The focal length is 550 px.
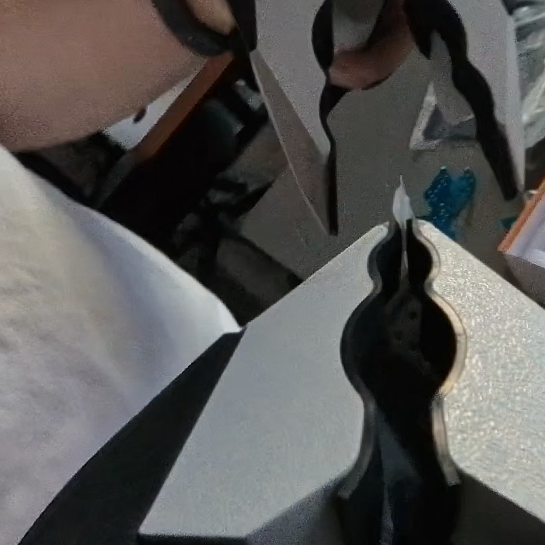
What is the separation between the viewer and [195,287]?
39.7 centimetres

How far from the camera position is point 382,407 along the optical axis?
1.682 feet

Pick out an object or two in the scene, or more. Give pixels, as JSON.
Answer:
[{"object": "small thin silvery packet", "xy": [401, 204]}]

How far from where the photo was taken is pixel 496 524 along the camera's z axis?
0.062m

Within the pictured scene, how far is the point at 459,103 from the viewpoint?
215 mm

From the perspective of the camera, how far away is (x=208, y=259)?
6.093ft
